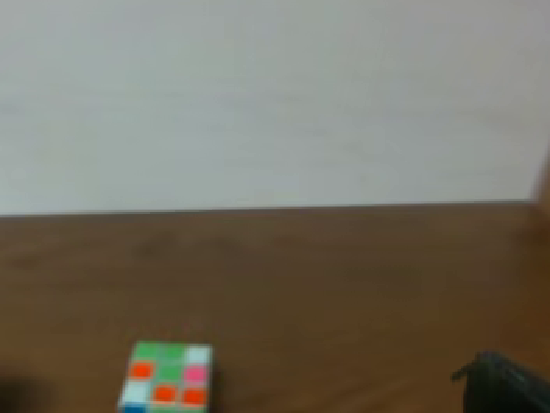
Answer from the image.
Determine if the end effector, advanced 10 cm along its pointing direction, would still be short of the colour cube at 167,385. Yep
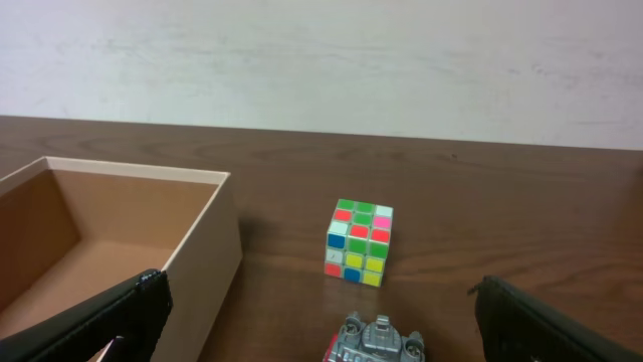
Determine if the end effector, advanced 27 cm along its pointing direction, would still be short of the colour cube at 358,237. Nope
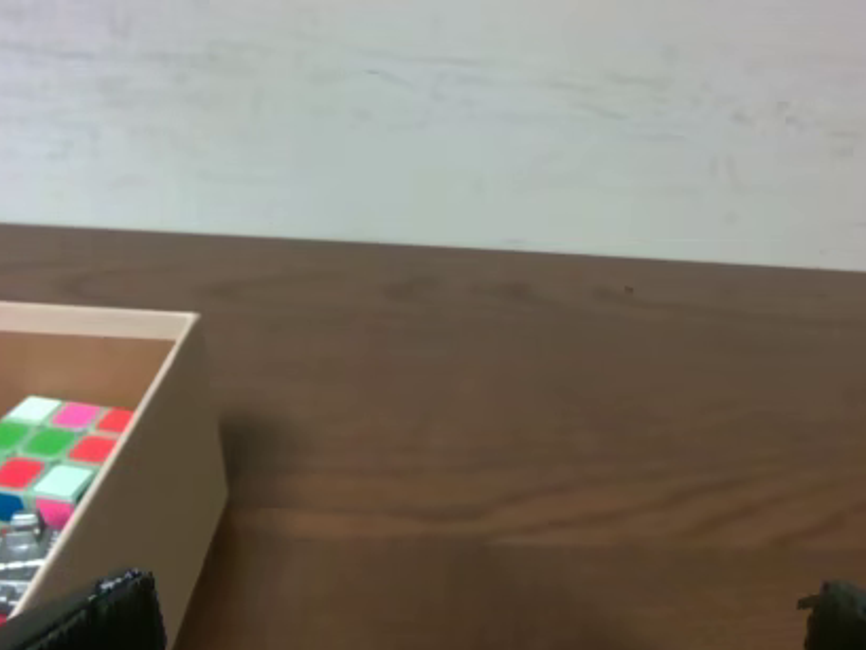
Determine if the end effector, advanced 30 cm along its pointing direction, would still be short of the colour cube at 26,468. Nope
